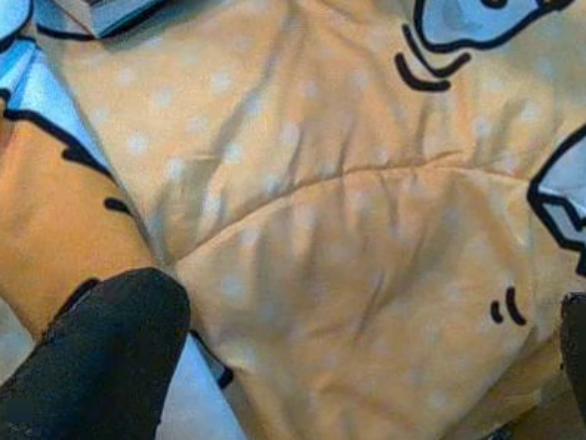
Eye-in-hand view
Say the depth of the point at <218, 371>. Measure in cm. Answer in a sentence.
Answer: In camera coordinates, the point at <218, 371> has a depth of 29.9 cm.
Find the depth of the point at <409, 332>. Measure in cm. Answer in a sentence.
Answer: Measured from the camera, the point at <409, 332> is 32.6 cm away.
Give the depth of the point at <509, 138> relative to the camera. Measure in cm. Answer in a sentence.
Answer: The point at <509, 138> appears at a camera distance of 31.6 cm.
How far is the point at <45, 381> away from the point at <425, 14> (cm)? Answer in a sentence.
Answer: In the real scene, the point at <45, 381> and the point at <425, 14> are separated by 31.8 cm, point to point.
